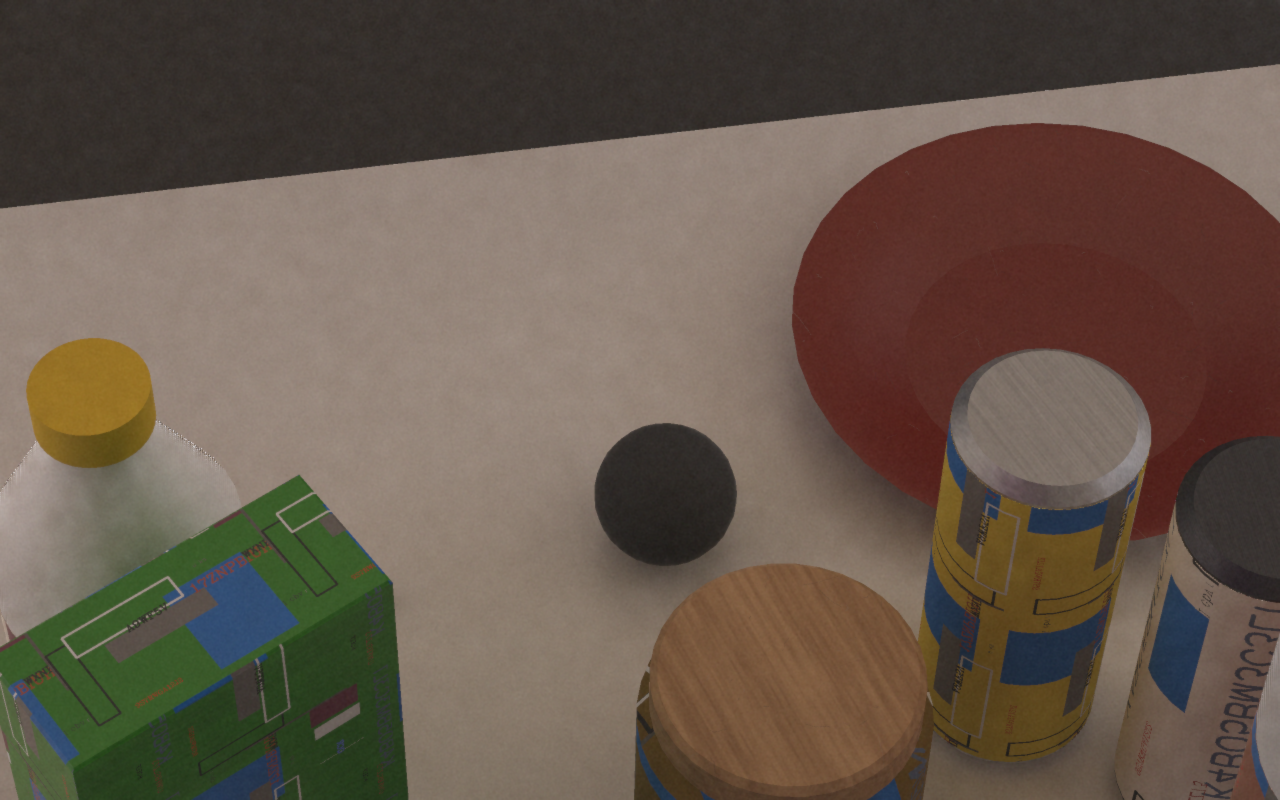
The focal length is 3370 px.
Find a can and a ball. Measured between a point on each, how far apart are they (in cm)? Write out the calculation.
Can: pixel (1029, 550), depth ≈ 89.3 cm
Ball: pixel (665, 494), depth ≈ 99.0 cm
Offset in the image plane ≈ 9.6 cm
Depth offset = 99.0 - 89.3 = 9.7 cm
Total distance = sqrt(offset in the image plane^2 + depth offset^2) = sqrt(9.6^2 + 9.7^2) = 13.6 cm
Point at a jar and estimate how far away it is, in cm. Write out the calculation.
Location: (784, 694)
Edges: (641, 682), (926, 682)
Span in the image = 926 - 641 = 285 px
Actual span ≈ 7.5 cm
Depth = focal length * actual span / span in the image = 3370 * 7.5 / 285 = 88.7 cm
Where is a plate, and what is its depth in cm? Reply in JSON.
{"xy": [1037, 275], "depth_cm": 108.9}
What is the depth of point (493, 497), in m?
1.037
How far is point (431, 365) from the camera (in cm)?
106.8
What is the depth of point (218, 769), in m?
0.806
